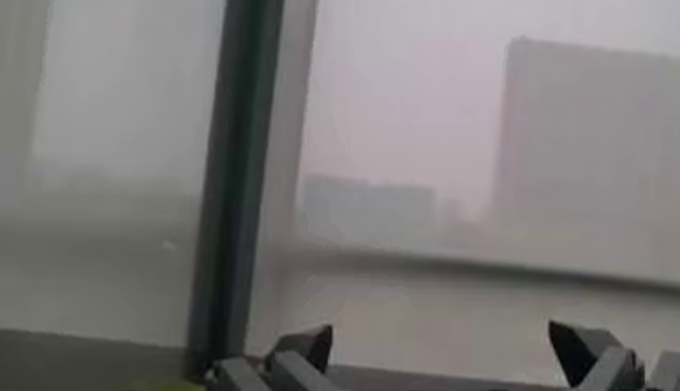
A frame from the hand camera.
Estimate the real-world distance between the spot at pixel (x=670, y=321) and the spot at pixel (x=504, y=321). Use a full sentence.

In the real scene, the spot at pixel (x=670, y=321) and the spot at pixel (x=504, y=321) are separated by 29.0 cm, point to point.

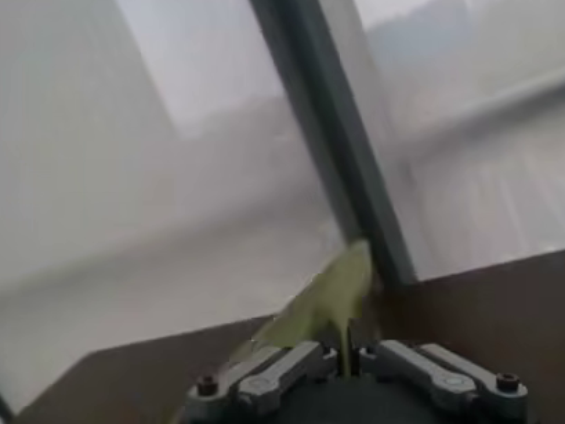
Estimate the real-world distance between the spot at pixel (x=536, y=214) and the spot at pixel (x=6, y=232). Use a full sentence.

In the real scene, the spot at pixel (x=536, y=214) and the spot at pixel (x=6, y=232) are separated by 104.6 cm, point to point.

